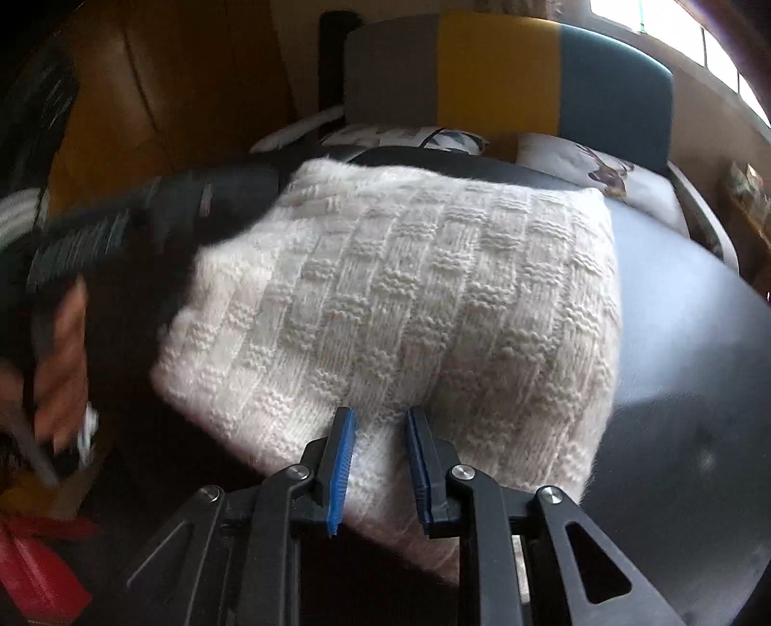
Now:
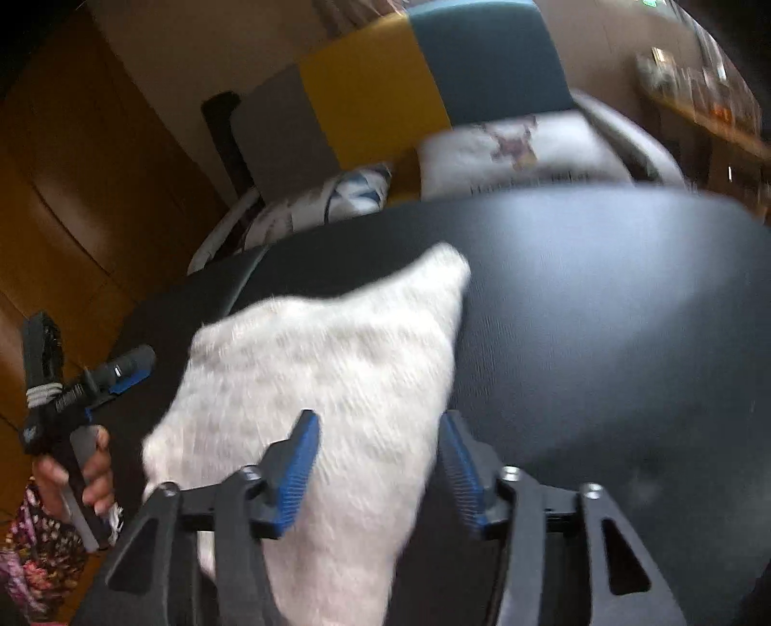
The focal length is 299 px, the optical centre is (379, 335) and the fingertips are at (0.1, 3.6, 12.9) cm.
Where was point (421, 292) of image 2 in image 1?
[576, 211]
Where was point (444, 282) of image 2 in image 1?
[596, 215]
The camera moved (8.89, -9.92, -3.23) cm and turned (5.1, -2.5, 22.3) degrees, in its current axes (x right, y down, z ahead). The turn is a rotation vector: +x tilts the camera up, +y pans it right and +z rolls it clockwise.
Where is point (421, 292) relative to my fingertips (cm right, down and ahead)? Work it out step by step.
In image 1: (576, 211)
Lens distortion: too large to triangulate
Depth by eye ≈ 21.5 cm
Right of the camera = (x − centre x) × depth / focal length = (421 − 379) × 21.5 / 299 = 3.0 cm
Down from the camera = (y − centre y) × depth / focal length = (292 − 335) × 21.5 / 299 = -3.1 cm
Offset = (right, down, depth) − fingertips = (3.0, -3.1, 21.5) − (0.1, 3.6, 12.9) = (2.9, -6.7, 8.6) cm
Between the fingers? no
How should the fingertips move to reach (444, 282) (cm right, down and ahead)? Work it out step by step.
In image 1: (596, 215)
Lens distortion: too large to triangulate
Depth by eye ≈ 22.5 cm
Right of the camera ≈ 5.0 cm
Down from the camera ≈ -4.1 cm
Offset = (right, down, depth) − fingertips = (5.0, -4.1, 22.5) − (0.1, 3.6, 12.9) = (4.9, -7.7, 9.6) cm
Between the fingers? no
